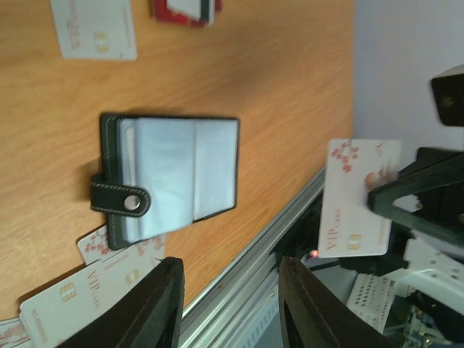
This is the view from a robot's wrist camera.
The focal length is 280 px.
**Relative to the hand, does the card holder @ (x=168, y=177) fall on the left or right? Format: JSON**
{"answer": "left"}

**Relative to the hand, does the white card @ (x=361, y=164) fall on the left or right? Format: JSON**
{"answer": "right"}

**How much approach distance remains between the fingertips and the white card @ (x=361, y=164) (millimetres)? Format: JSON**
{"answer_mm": 106}

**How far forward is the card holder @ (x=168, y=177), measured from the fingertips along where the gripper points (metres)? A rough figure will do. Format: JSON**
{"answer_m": 0.14}

